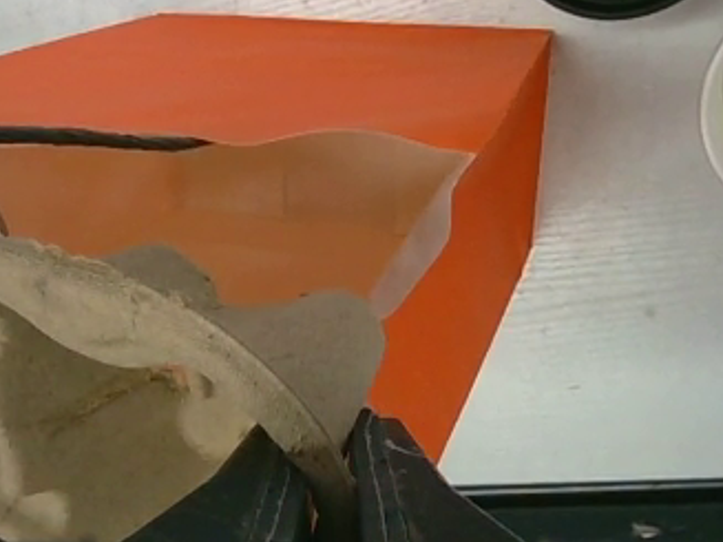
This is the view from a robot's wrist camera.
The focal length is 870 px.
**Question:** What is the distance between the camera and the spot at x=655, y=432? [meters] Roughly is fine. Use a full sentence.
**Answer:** The distance from the camera to the spot at x=655, y=432 is 0.46 meters.

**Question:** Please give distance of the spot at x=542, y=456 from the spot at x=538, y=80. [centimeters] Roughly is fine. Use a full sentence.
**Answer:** Going straight from the spot at x=542, y=456 to the spot at x=538, y=80 covers 21 centimeters.

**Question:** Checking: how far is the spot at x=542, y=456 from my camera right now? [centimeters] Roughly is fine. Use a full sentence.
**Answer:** From where the picture was taken, the spot at x=542, y=456 is about 49 centimeters away.

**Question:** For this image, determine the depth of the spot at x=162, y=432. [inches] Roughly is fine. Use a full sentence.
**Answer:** The distance between the lens and the spot at x=162, y=432 is 7 inches.

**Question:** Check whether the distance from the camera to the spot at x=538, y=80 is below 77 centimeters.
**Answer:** yes

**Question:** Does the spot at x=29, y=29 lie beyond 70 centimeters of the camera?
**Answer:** no

